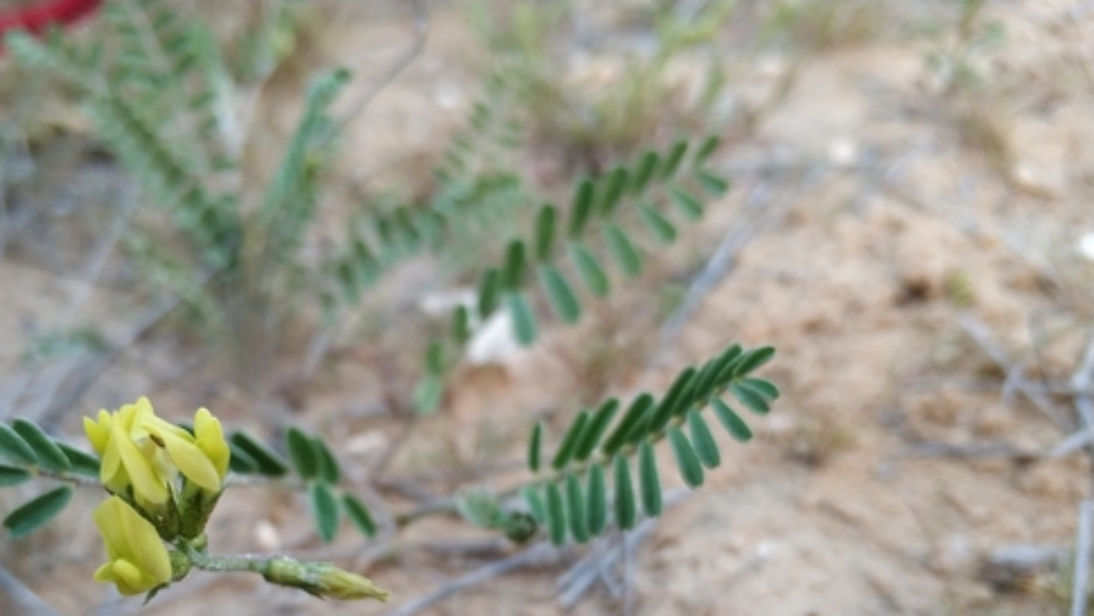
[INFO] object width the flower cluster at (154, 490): 1.9 centimeters
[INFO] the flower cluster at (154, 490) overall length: 3.1 centimeters
